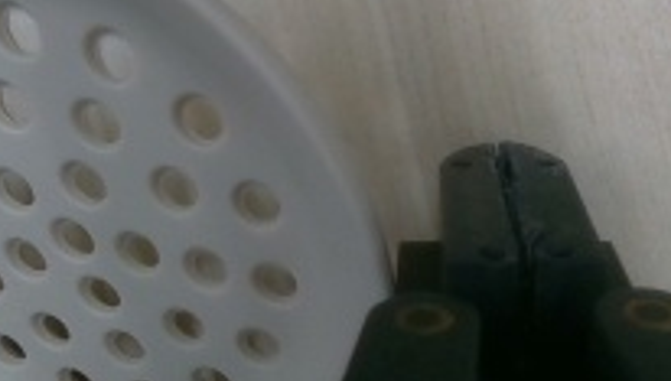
Depth comparison of the spot at (405, 330) and the spot at (653, 92): the farther is the spot at (653, 92).
The photo places the spot at (480, 135) at a depth of 125 mm.
Looking through the camera, the spot at (271, 27) is about 136 mm away.
The camera sees the spot at (278, 8) at a depth of 135 mm.
Taking depth into account, the spot at (405, 330) and the spot at (8, 317) are 97 mm apart.
The camera depth at the spot at (8, 317) is 139 mm.
The camera's distance to the spot at (454, 154) comes out to 121 mm.
